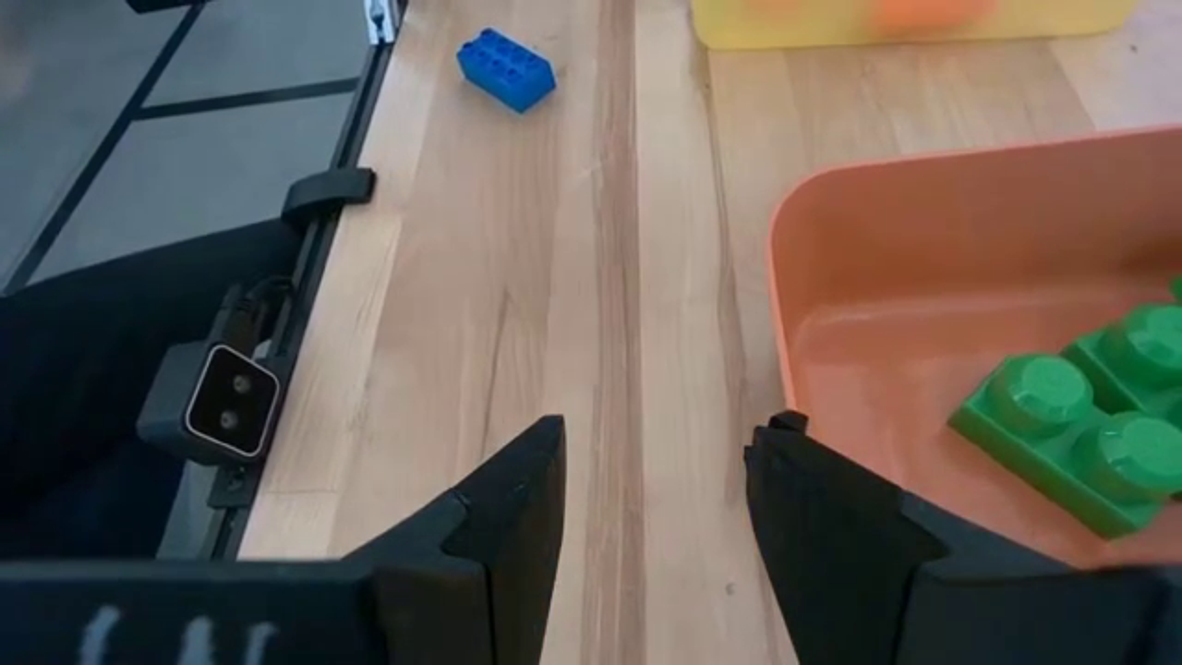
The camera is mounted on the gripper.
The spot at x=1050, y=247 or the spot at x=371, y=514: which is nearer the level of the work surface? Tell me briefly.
It's the spot at x=371, y=514.
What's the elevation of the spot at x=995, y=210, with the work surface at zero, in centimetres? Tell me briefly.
Its height is 5.0 cm.
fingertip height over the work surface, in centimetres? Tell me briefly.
The drop is 14.3 cm.
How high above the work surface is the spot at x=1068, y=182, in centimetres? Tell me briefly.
Its height is 6.0 cm.
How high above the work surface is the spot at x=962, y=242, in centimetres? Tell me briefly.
Its height is 3.3 cm.
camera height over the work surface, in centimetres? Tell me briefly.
The camera is at 24.7 cm.
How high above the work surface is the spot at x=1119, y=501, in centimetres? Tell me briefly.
It's 2.2 cm up.
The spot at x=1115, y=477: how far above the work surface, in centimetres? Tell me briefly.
It's 3.1 cm up.
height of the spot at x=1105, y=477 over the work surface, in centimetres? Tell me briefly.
Its height is 2.8 cm.
